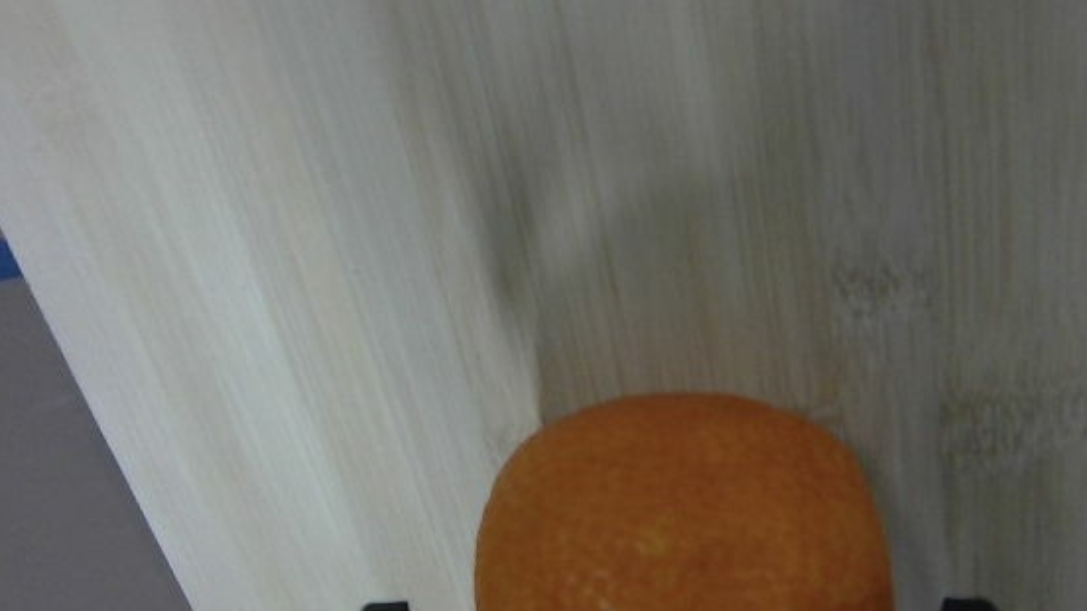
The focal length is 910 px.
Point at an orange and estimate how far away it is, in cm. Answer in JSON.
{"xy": [682, 564], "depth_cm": 13.5}
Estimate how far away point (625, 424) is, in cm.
15.4
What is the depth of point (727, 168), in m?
0.150
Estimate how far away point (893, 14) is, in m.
0.137
